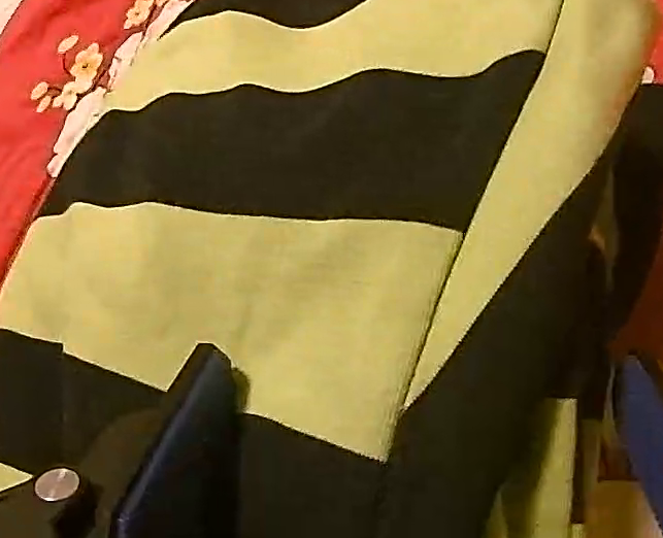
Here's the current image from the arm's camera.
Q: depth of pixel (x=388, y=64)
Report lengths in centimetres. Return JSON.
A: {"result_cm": 13.5}
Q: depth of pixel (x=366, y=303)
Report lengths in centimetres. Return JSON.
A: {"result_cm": 10.8}
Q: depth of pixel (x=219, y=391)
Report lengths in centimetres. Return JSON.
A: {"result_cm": 11.3}
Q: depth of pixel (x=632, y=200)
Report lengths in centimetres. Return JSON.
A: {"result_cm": 15.1}
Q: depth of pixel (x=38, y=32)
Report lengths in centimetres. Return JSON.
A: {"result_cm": 42.2}
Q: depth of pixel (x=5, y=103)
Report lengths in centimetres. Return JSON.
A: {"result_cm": 41.0}
